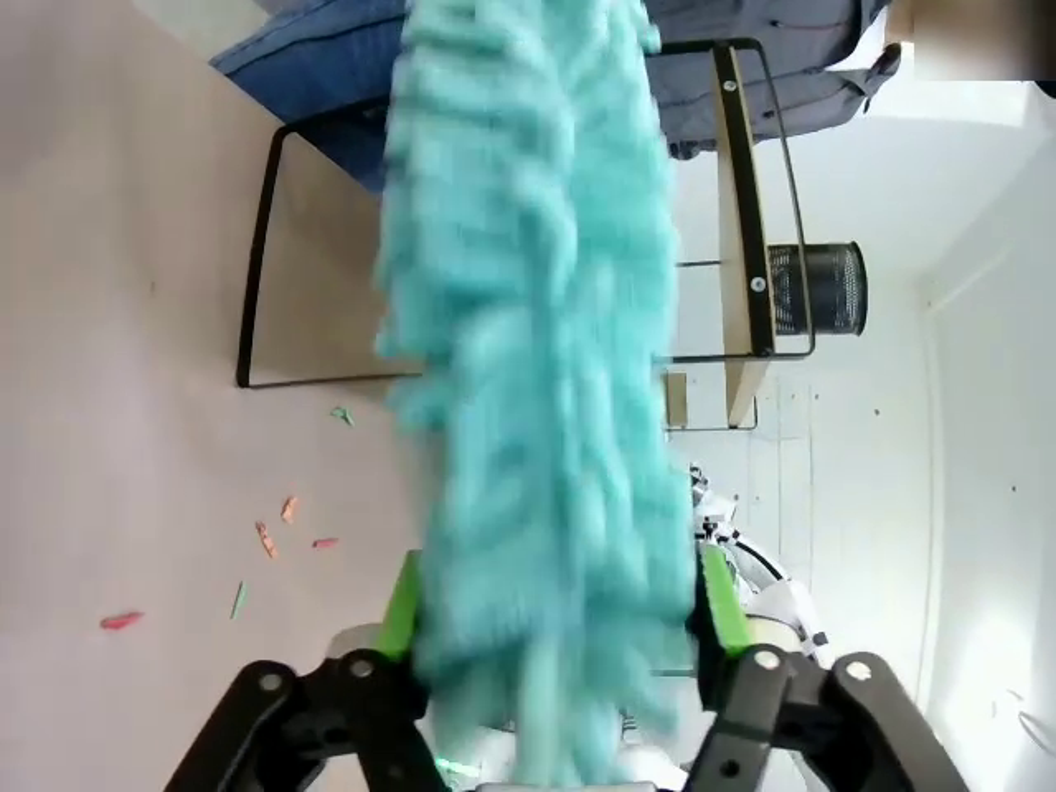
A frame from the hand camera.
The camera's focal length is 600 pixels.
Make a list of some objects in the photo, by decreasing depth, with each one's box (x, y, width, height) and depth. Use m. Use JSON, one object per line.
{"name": "black mesh pen holder", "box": [769, 243, 99, 94], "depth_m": 0.440}
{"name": "red candy wrapper", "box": [101, 610, 43, 20], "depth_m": 0.269}

